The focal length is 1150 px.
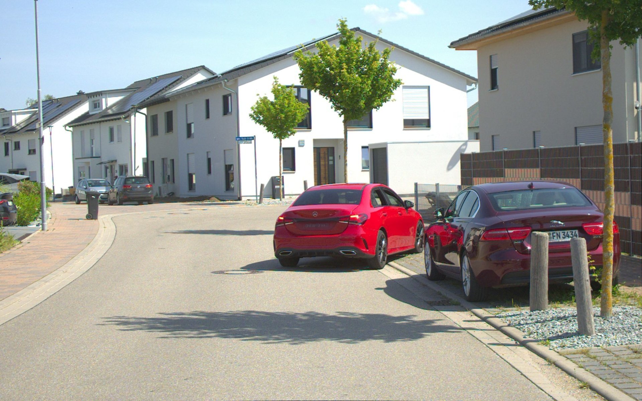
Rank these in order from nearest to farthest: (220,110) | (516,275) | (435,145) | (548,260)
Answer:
(548,260) → (516,275) → (435,145) → (220,110)

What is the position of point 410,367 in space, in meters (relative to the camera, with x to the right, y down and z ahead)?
(0.75, 1.39, 9.35)

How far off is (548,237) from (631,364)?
340 cm

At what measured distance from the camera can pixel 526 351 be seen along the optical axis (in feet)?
33.4

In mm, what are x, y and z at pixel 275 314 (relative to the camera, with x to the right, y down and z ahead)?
(-488, 1335, 12967)

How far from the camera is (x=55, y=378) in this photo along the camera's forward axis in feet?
29.1

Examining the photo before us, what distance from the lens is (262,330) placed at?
11685mm

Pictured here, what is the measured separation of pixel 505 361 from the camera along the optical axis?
969 cm

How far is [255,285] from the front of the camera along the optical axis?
16527 mm

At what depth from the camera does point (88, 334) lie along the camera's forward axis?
36.9 feet

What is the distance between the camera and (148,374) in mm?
8967

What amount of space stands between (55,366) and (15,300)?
5131 mm

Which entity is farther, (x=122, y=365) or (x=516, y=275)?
(x=516, y=275)

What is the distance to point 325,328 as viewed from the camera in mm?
11809

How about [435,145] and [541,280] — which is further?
[435,145]

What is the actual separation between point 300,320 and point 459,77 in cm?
4951

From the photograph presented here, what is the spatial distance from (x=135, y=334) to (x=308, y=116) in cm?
3790

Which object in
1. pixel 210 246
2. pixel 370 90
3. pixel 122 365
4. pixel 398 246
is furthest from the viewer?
pixel 370 90

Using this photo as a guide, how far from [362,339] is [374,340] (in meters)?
0.16

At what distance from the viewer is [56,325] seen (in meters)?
12.0

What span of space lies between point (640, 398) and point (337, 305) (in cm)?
629

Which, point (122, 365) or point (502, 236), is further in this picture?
point (502, 236)

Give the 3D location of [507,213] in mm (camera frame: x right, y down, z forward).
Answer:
(2206, 196, 13380)
